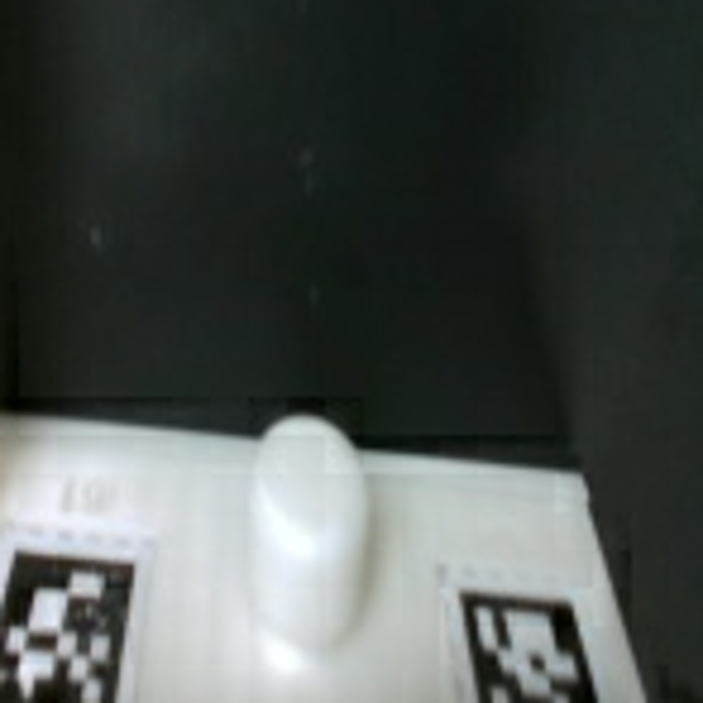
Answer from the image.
Query: Compare the depth of the surface at (528, 370) and the surface at (217, 523). Which is farther? Format: JSON
Result: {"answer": "surface at (528, 370)"}
Query: Taking depth into account, what's the distance between the surface at (217, 523) and the surface at (695, 274), in mm? Format: JSON
Result: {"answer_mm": 92}
Query: How far does the camera sit from the surface at (54, 21), in mm? Format: JSON
Result: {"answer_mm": 118}
